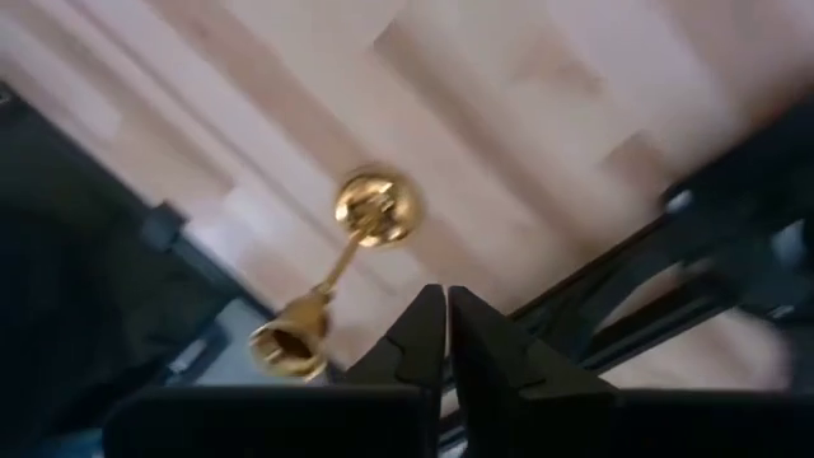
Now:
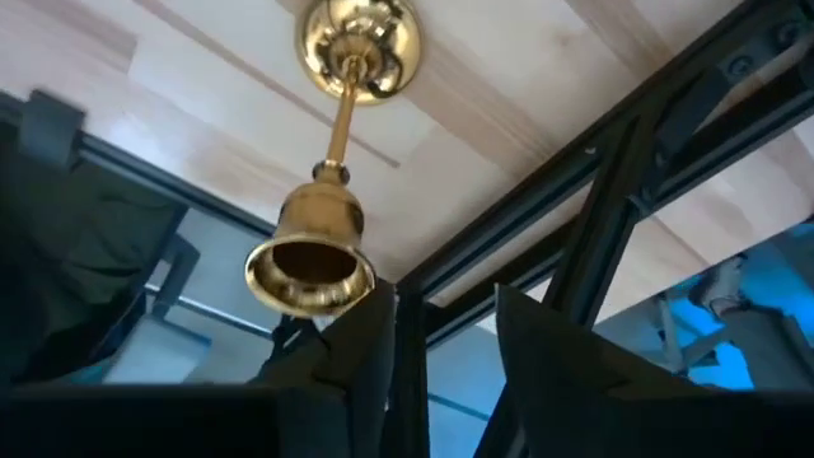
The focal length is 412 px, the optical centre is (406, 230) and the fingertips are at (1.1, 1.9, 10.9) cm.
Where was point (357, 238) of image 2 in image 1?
[318, 340]
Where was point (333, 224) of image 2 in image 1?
[307, 327]
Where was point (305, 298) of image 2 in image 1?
[283, 366]
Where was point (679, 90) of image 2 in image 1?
[599, 281]
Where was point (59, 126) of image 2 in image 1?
[166, 226]
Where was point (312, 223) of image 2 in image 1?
[297, 322]
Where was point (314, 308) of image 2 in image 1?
[286, 371]
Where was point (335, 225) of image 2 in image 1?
[308, 328]
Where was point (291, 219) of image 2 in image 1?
[287, 317]
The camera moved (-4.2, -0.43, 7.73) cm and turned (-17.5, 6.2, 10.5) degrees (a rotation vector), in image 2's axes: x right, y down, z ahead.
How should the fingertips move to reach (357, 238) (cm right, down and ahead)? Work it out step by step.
Match in image 1: (318, 340)
Lens distortion: small
Corrected for the turn = (318, 340) rotated by (17.5, -6.2, -10.5) degrees = (285, 231)
Parallax in x = 285 - 357 = -72 px
Pixels from centre = 285 - 406 = -121 px
Depth = (focal length * move right - pixels from centre * move ahead) / parallax = (412 * (-4.2) - (-121) * 7.73) / (-72) = (-1730.4 - (-935.33)) / (-72) = -795.07 / (-72) = 11.0 cm
Right of the camera = (x - centre x) * depth / focal length = (357 - 406) * 11.0 / 412 = -1.3 cm
Down from the camera = (y - centre y) * depth / focal length = (238 - 230) * 11.0 / 412 = 0.2 cm
Offset = (right, down, depth) - fingertips = (-1.3, 0.2, 11.0) - (1.1, 1.9, 10.9) = (-2.4, -1.7, 0.1) cm
Between the fingers? maybe
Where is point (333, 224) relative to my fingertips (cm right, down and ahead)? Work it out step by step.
Match in image 1: (307, 327)
Lens distortion: small
Corrected for the turn = (307, 327) rotated by (17.5, -6.2, -10.5) degrees = (270, 221)
Parallax in x = 270 - 333 = -63 px
Pixels from centre = 270 - 406 = -136 px
Depth = (focal length * move right - pixels from centre * move ahead) / parallax = (412 * (-4.2) - (-136) * 7.73) / (-63) = (-1730.4 - (-1051.28)) / (-63) = -679.12 / (-63) = 10.8 cm
Right of the camera = (x - centre x) * depth / focal length = (333 - 406) * 10.8 / 412 = -1.9 cm
Down from the camera = (y - centre y) * depth / focal length = (224 - 230) * 10.8 / 412 = -0.2 cm
Offset = (right, down, depth) - fingertips = (-1.9, -0.2, 10.8) - (1.1, 1.9, 10.9) = (-3.0, -2.1, -0.1) cm
Between the fingers? no
